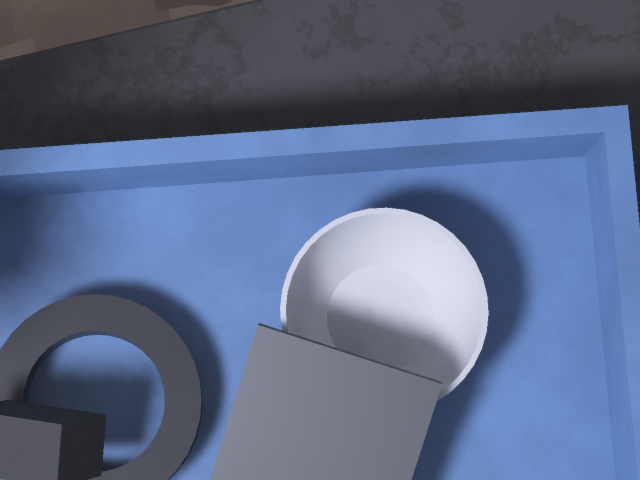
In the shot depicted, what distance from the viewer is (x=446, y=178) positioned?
124.0 cm

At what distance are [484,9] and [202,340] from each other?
24.5cm

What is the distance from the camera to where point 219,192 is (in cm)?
123.6

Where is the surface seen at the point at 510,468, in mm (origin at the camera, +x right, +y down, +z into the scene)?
(104, 125, 1219)

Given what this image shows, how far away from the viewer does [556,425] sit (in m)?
1.223

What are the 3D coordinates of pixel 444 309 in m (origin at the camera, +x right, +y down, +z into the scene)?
(0.068, 0.038, 1.221)

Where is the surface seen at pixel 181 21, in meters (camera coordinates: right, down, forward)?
(-0.078, -0.123, 1.251)

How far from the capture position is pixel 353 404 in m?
1.170

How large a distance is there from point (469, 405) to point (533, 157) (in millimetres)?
142

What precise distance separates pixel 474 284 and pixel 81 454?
0.229 m

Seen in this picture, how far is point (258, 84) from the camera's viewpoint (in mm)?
1248

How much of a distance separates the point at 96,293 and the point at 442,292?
0.190 m

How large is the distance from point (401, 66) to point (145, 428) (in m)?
0.248

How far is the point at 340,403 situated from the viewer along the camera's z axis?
117.1cm

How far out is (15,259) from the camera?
48.34 inches

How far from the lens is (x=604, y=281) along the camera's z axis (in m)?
1.208

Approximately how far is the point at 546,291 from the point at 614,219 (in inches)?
3.25

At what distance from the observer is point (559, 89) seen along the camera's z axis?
1251 mm
